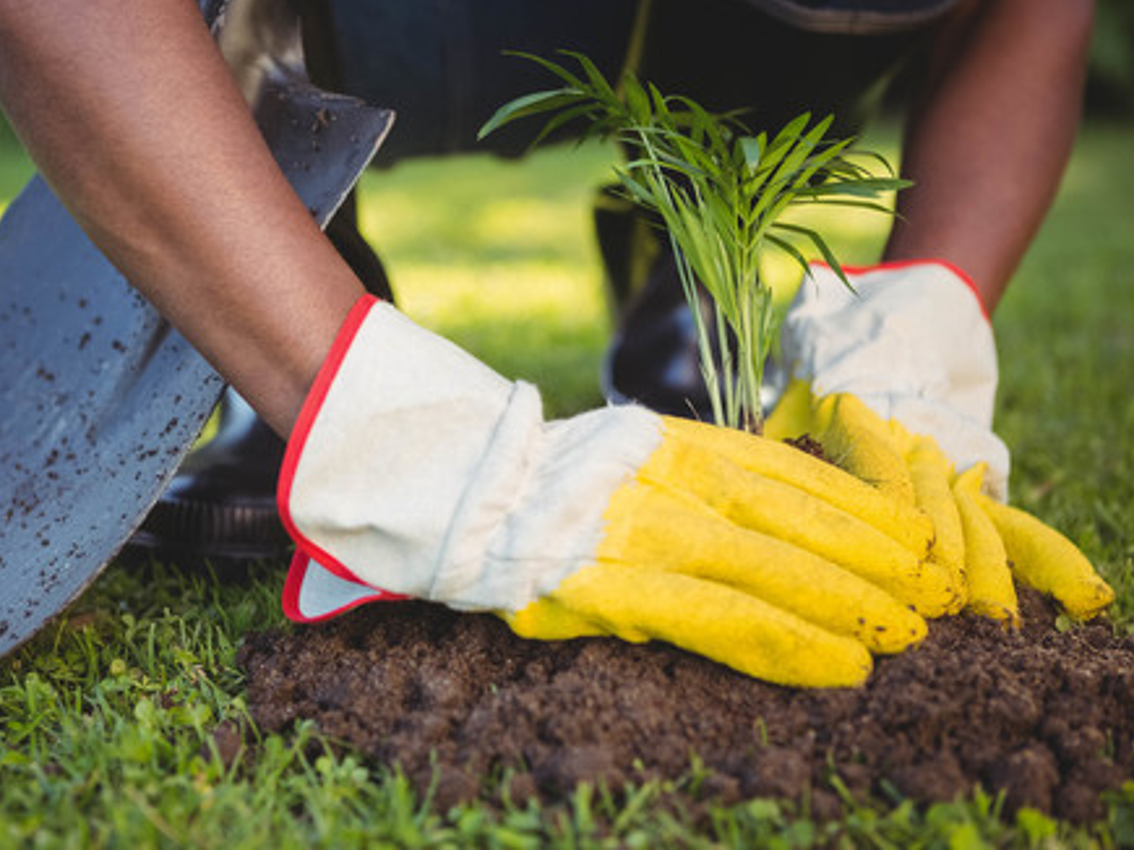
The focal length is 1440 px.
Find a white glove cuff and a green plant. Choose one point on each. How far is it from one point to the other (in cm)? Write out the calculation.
White glove cuff: at (439, 475), depth ≈ 52.1 cm
Green plant: at (712, 204), depth ≈ 58.3 cm
Gap in the image plane ≈ 15.3 cm
Depth gap = 58.3 − 52.1 = 6.2 cm
Straight-line distance = √(gap in the image plane² + depth gap²) = √(15.3² + 6.2²) = 16.5 cm
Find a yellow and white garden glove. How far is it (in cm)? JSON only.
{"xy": [587, 517], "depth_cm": 52.4}
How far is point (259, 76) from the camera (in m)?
0.662
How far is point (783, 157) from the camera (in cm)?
56.5
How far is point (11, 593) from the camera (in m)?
0.585
